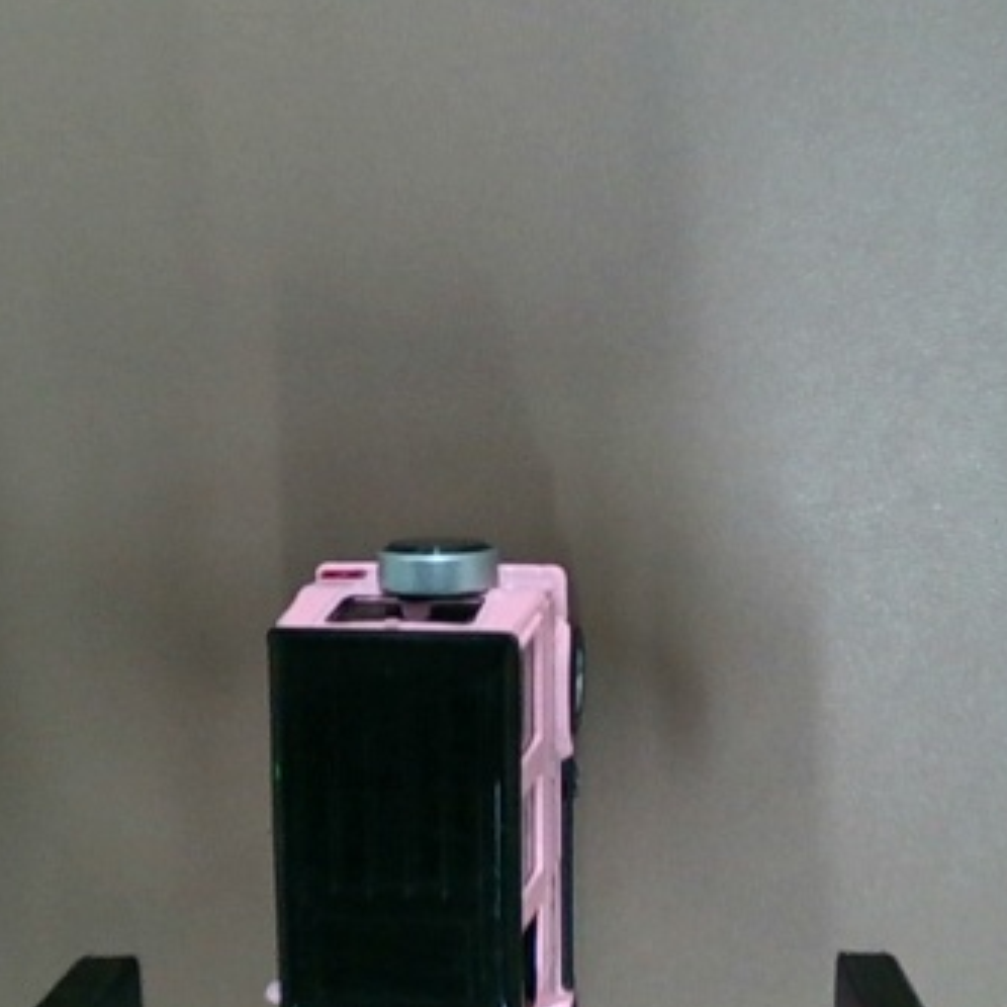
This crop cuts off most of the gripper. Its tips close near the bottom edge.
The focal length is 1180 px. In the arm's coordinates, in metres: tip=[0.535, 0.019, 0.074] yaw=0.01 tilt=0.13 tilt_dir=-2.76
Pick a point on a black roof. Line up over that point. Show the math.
Black roof: at (398, 820)
Spot straight below the gripper: (522, 887)
Offset right in the picture ≈ -0.020 m
Offset up in the picture ≈ 0.011 m
Picture right, in the arm's axes = (cos(yaw), sin(yaw)) = (cos(0.01), sin(0.01)) = (1.000, 0.010)
Picture up, in the arm's axes = (-sin(yaw), cos(yaw)) = (-0.010, 1.000)
Move = offset right × picture right + offset up × picture up = -0.020 × (1.000, 0.010) + 0.011 × (-0.010, 1.000) = (-0.020, 0.011) m
Target = tip + move = (0.535, 0.019) + (-0.020, 0.011) = (0.515, 0.030) m
Distance to move = √((-0.020)² + 0.011²) = 0.023 m
Already lined up (within 0.02 m)? 0.023 ≥ 0.02, so no
